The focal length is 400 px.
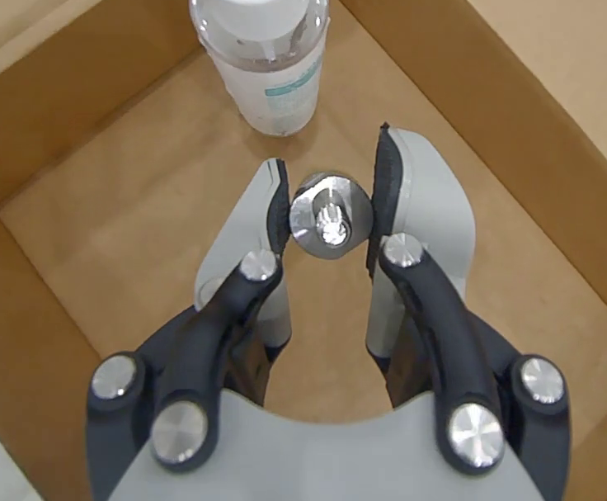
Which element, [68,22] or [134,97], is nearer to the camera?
[68,22]

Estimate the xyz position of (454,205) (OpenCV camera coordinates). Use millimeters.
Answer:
(37, -11, 98)

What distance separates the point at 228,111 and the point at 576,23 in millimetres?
166

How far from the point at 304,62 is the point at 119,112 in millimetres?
126

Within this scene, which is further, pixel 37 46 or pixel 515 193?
pixel 515 193

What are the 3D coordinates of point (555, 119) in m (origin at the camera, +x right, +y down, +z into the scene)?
(0.093, -0.047, 0.132)

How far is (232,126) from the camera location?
194 mm

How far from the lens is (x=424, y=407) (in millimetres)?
67

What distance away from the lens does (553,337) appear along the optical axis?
199mm

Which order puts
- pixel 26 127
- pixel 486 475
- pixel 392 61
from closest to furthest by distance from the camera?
pixel 486 475, pixel 26 127, pixel 392 61

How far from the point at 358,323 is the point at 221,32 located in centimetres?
14.6

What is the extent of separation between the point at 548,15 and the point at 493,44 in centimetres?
3.4

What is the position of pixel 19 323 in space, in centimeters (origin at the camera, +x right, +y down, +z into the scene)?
(-11.5, 2.8, 17.4)

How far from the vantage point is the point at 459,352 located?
7.2 cm

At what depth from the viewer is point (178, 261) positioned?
19.9 centimetres

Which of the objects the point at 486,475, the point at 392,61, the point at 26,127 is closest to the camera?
the point at 486,475

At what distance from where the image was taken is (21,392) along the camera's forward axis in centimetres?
15.5

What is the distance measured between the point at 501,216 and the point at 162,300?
17.1 centimetres

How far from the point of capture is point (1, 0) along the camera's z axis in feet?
0.63

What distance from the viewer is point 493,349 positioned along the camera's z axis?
7.9cm

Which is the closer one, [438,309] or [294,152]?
[438,309]

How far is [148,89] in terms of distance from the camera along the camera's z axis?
19.4 centimetres

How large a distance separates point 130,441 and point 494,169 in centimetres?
18.4
